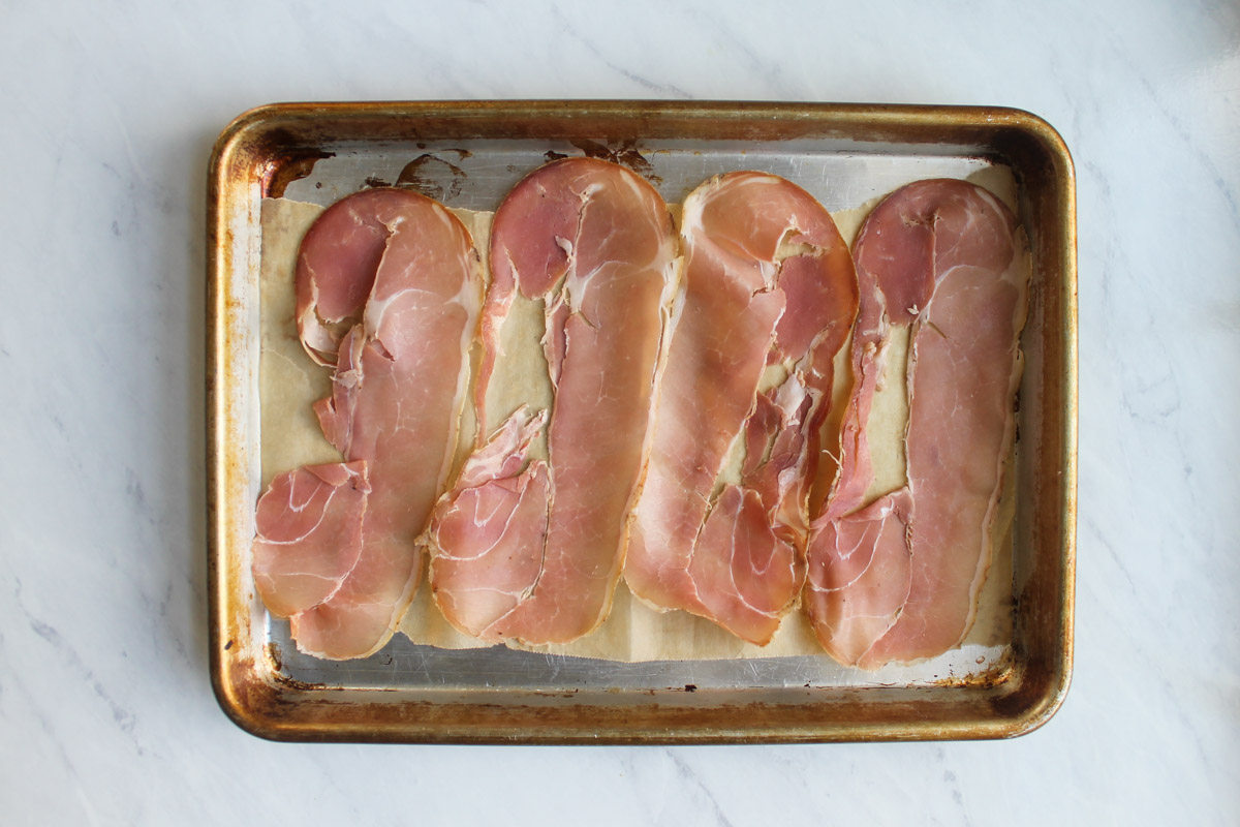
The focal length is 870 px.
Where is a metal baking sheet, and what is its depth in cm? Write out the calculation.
Position in the image: (593, 684)
Opposite edges: (209, 411), (1071, 442)
Size in the image = sqrt((1071 - 209)^2 + (442 - 411)^2) = 863 px
Actual size: about 32.9 cm
Depth = focal length * actual size / size in the image = 870 * 32.9 / 863 = 33.2 cm
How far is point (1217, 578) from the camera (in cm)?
34.8
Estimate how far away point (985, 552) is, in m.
0.33
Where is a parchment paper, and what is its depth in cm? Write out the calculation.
Position in the image: (532, 385)
Opposite edges: (259, 366), (1010, 577)
Size in the image = sqrt((1010 - 259)^2 + (577 - 366)^2) = 780 px
Actual size: about 30.2 cm
Depth = focal length * actual size / size in the image = 870 * 30.2 / 780 = 33.7 cm
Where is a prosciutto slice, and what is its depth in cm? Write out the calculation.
Position in the image: (948, 433)
Opposite edges: (880, 664), (962, 184)
Size in the image = sqrt((962 - 880)^2 + (664 - 184)^2) = 487 px
Actual size: about 18.8 cm
Depth = focal length * actual size / size in the image = 870 * 18.8 / 487 = 33.6 cm
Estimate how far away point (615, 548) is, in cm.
33.1
